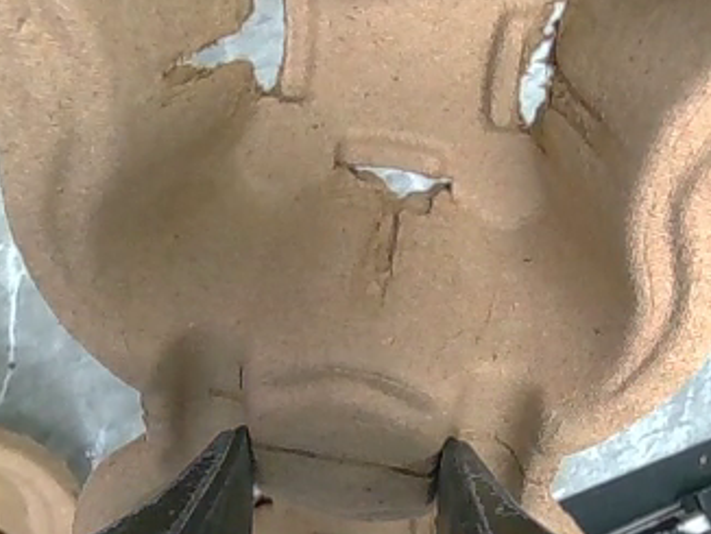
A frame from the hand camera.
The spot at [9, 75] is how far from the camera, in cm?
Around 11.2 cm.

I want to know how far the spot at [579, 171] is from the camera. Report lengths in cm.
Roughly 13.6 cm from the viewpoint.

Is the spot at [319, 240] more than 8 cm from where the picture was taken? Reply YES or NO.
YES

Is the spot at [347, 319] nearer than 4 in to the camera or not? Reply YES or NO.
NO

